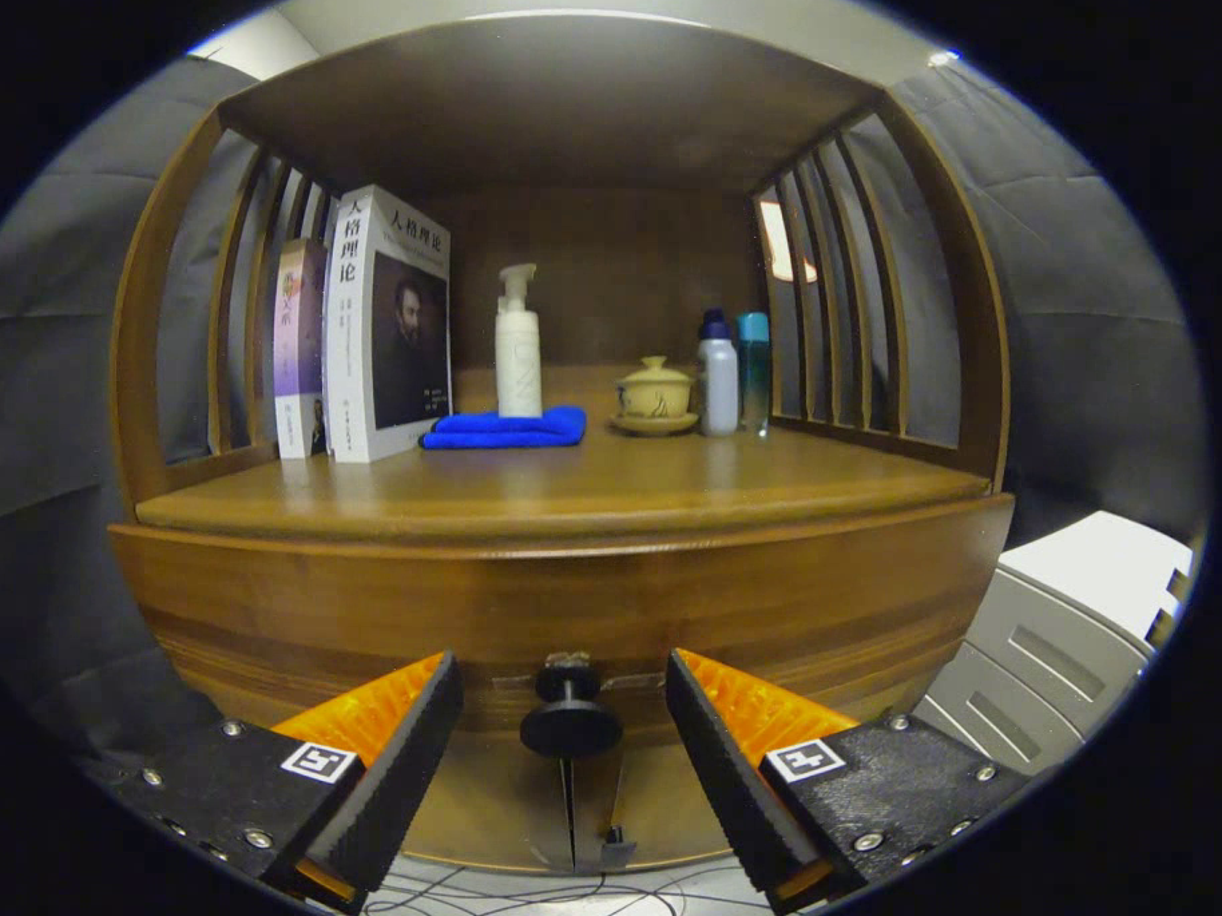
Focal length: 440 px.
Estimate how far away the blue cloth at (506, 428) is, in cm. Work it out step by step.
Physical size: about 13.3 cm
Opposite edges: (430, 431), (584, 425)
Size in the image = sqrt((584 - 430)^2 + (431 - 425)^2) = 154 px
Depth = focal length * physical size / size in the image = 440 * 13.3 / 154 = 38.0 cm
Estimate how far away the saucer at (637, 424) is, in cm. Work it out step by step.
Physical size: about 7.7 cm
Opposite edges: (613, 425), (694, 424)
Size in the image = sqrt((694 - 613)^2 + (425 - 424)^2) = 81 px
Depth = focal length * physical size / size in the image = 440 * 7.7 / 81 = 41.8 cm
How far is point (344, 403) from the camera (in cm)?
30.1
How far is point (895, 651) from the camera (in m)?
0.173
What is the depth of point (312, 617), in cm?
15.7
